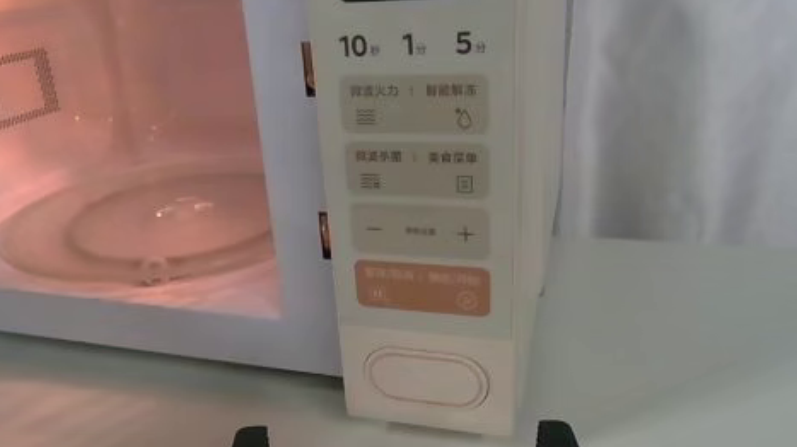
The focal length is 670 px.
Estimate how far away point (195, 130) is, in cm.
63.9
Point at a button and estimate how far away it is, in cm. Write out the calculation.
Pixel: (425, 379)
Endpoints: (363, 369), (489, 385)
Size in pixels = √((489 − 363)² + (385 − 369)²) = 127 px
True size ≈ 5.8 cm
Distance from the camera = focal length × true size ÷ size in pixels = 670 × 5.8 ÷ 127 = 30.6 cm
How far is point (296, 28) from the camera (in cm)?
26.2
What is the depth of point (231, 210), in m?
0.493
